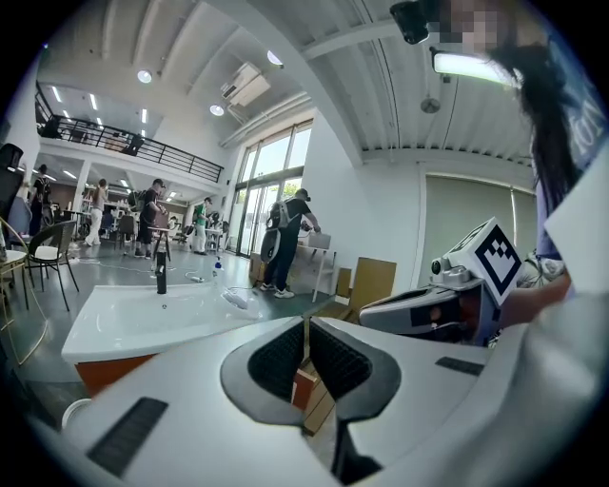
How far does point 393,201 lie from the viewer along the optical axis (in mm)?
2033

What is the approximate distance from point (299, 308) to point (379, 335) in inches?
69.06

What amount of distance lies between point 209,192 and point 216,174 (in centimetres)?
79.6

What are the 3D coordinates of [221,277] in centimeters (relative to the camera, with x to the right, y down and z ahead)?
(-40.1, 14.8, 60.9)

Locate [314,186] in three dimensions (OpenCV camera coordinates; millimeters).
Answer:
(155, -1198, 2797)

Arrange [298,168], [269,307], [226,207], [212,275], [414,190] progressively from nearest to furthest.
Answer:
[212,275]
[269,307]
[414,190]
[298,168]
[226,207]

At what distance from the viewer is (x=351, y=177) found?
7.874 ft

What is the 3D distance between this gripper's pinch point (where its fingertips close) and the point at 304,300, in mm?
1986

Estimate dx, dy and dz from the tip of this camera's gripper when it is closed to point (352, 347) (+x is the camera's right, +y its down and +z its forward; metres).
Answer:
(0.015, -0.002, -0.049)

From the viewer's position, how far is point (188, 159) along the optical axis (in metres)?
3.943

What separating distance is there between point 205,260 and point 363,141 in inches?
161.49

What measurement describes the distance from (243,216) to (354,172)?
3.596m

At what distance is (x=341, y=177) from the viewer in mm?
2504

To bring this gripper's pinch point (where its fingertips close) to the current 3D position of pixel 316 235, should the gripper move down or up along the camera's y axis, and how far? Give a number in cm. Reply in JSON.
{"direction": "up", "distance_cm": 21.2}

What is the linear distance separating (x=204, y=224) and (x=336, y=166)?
3.829m

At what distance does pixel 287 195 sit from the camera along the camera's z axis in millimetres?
3601

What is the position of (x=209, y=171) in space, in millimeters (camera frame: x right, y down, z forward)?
(-3826, -2929, 4682)

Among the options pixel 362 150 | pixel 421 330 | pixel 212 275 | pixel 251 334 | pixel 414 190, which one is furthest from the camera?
pixel 362 150

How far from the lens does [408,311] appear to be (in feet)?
0.371

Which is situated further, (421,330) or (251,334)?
(421,330)

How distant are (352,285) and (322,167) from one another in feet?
7.735

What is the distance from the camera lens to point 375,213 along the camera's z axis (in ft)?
7.143

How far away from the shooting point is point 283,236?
1.845m

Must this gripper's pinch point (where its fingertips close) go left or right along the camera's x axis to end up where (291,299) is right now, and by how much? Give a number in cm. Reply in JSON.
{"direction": "left", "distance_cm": 22.0}

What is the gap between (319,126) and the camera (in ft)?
9.268

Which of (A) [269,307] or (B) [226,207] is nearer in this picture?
(A) [269,307]

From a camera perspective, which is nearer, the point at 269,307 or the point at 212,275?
the point at 212,275
